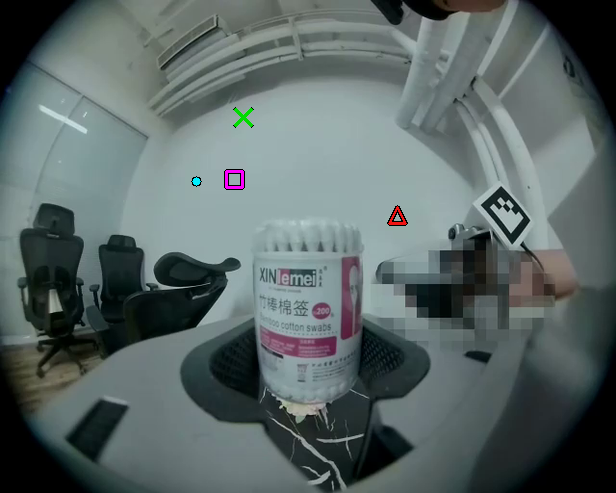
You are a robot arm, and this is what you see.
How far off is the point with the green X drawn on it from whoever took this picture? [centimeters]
110.8 cm
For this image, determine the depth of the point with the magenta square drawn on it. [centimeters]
100.1 cm
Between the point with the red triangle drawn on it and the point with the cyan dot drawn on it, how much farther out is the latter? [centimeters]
33.8 cm
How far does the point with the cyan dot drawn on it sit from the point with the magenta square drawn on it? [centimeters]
47.4 cm
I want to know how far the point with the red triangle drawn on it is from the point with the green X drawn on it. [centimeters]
162.1 cm
